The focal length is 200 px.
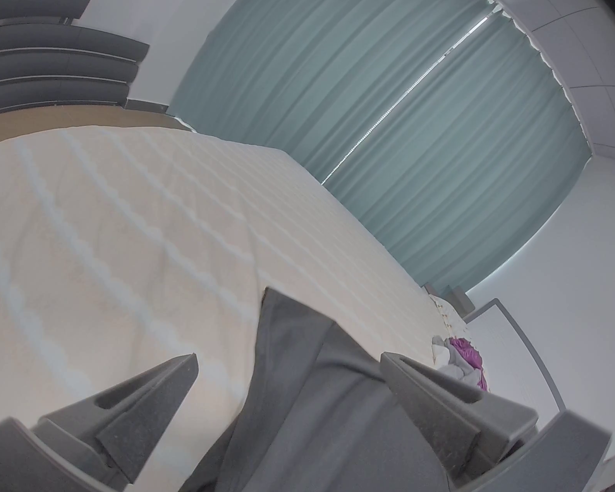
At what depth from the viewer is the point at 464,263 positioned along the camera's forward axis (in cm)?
156.3

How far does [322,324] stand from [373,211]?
55.50 inches

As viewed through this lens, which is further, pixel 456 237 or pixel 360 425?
pixel 456 237

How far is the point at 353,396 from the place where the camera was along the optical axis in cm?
22.2

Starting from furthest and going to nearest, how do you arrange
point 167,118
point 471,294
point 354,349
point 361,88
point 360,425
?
point 471,294, point 167,118, point 361,88, point 354,349, point 360,425

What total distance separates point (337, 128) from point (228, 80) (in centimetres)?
100.0

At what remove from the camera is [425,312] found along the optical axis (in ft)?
3.019

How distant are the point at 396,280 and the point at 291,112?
1.357 metres

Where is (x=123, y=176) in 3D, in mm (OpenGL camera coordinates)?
(-249, 101, -202)

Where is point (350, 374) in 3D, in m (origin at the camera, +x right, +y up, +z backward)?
(0.063, -0.179, -0.247)

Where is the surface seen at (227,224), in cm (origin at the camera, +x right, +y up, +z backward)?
(-12.4, 3.5, -29.8)

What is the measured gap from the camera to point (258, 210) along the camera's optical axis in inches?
15.86

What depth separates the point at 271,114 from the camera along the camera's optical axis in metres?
1.385

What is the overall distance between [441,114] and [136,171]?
69.01 inches

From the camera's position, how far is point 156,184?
9.49 inches

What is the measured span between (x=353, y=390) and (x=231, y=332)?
0.185 meters

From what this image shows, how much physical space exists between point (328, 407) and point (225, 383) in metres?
0.124

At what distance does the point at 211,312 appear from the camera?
18.0 centimetres

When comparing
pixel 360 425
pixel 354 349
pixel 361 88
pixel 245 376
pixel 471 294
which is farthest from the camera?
pixel 471 294

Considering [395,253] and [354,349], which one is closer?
[354,349]

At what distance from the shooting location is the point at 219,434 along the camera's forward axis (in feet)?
0.346

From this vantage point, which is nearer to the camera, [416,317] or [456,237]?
[416,317]

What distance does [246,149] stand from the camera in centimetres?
69.8
